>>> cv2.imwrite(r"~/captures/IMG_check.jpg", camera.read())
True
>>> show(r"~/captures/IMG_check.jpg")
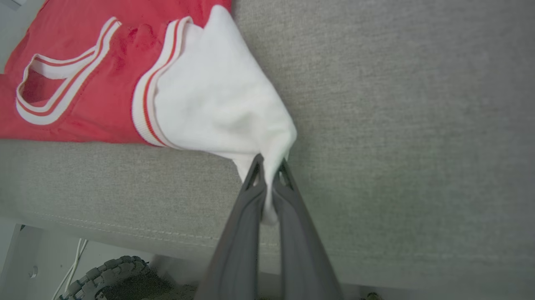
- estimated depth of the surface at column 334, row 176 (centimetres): 11.4
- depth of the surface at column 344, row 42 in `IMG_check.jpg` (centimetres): 11.4
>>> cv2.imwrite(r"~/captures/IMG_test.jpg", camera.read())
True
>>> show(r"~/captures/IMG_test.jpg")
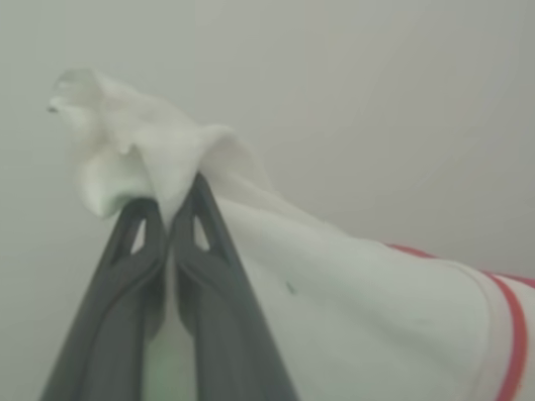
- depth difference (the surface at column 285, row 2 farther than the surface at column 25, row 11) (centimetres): 5.8
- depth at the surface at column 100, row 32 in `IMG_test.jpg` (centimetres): 38.3
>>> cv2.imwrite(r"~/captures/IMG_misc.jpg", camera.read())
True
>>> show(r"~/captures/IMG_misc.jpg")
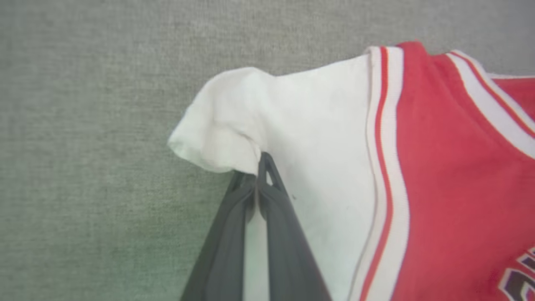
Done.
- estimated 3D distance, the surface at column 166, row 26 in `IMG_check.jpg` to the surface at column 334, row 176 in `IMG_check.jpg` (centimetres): 16.1
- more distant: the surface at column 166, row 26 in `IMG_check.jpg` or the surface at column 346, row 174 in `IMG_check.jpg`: surface at column 166, row 26 in `IMG_check.jpg`
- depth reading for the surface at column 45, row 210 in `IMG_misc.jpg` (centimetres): 9.7
